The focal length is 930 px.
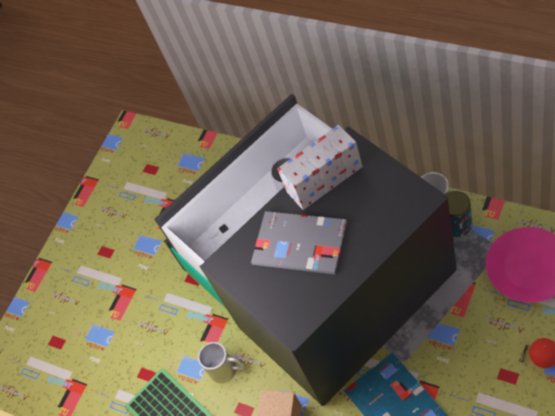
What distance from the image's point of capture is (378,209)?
6.582 ft

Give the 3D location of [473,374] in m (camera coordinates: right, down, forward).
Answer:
(0.450, 0.382, 2.127)

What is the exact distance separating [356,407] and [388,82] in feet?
3.013

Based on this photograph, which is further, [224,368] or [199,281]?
[199,281]

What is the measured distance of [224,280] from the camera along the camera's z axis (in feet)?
6.566

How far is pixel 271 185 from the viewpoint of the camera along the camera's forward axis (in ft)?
7.546

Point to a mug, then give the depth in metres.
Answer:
(218,362), 2.280 metres

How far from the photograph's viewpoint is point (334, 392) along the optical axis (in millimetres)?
2161

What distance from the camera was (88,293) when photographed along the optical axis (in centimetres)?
247.0

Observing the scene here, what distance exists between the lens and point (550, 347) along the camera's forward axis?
2059 millimetres

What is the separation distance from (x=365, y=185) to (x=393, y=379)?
466mm

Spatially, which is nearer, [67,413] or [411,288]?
[411,288]

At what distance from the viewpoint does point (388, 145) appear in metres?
2.853

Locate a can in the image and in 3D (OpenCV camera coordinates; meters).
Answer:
(460,212), at (0.437, 0.011, 2.222)

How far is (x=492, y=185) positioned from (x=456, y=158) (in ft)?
0.506

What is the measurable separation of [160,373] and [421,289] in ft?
2.200

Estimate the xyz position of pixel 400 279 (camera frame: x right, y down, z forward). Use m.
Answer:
(0.271, 0.158, 2.054)

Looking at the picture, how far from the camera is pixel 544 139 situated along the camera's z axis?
2.504 meters

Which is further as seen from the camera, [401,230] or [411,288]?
[411,288]
